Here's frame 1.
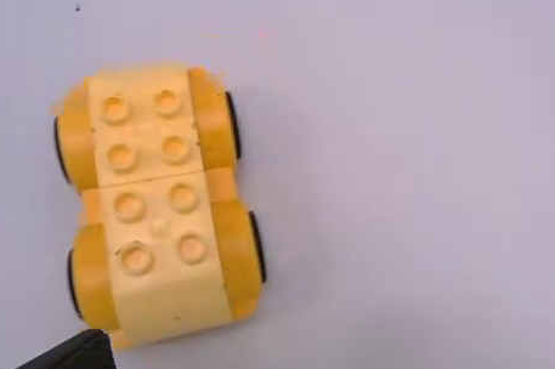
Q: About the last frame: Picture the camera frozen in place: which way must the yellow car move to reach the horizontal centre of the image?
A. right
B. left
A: A
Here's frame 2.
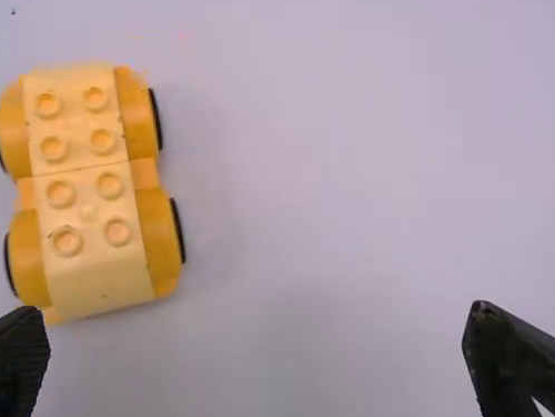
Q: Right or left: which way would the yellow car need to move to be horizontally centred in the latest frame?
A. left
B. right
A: B
